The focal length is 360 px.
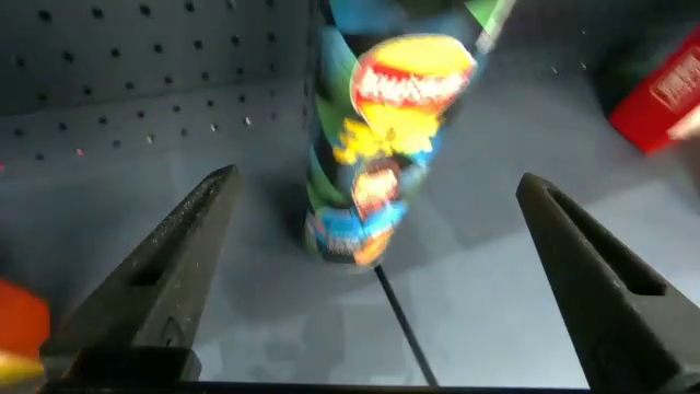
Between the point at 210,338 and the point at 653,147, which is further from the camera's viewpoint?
the point at 653,147

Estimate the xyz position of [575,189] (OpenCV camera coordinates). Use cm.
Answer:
(21.2, -1.1, 33.7)

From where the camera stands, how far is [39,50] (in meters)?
0.203

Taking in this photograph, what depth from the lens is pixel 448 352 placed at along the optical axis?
0.782ft

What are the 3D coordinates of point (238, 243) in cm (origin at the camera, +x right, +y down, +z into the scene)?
(-7.8, 3.0, 26.4)

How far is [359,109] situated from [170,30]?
0.152 metres

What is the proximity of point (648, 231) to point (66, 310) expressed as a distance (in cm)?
45.2

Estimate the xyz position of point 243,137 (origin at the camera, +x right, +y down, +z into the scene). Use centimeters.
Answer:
(-9.0, -5.6, 31.7)

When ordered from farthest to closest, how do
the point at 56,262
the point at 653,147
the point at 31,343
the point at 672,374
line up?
the point at 653,147
the point at 56,262
the point at 31,343
the point at 672,374

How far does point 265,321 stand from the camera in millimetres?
234

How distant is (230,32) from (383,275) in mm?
195

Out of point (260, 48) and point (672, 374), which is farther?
point (260, 48)

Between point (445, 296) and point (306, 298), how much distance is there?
0.324 ft

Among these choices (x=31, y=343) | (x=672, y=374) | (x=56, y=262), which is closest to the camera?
(x=672, y=374)

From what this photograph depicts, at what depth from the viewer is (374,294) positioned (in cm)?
25.6

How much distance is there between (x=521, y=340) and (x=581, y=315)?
0.601 feet

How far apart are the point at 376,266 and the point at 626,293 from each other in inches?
7.72

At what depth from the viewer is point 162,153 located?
0.293 meters

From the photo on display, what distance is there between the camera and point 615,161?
1.212 feet

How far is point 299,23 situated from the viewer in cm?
25.5

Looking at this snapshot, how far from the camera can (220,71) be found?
261 millimetres

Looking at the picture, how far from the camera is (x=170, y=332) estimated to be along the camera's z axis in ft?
0.262

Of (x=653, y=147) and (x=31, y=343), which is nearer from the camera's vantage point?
(x=31, y=343)
